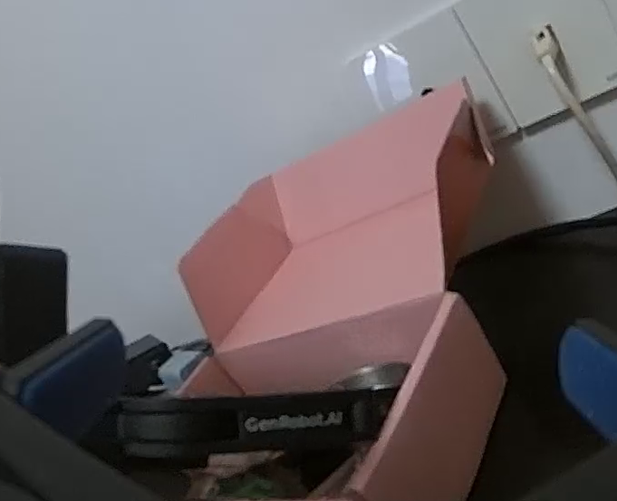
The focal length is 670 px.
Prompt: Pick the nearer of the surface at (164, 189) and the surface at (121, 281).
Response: surface at (164, 189)

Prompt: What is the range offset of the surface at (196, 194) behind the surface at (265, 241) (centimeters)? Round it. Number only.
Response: 10

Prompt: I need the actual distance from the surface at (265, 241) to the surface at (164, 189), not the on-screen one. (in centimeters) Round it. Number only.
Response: 16

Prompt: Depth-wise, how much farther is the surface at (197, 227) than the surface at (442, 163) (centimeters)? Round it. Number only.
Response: 28

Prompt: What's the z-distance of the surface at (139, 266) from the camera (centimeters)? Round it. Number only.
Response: 65

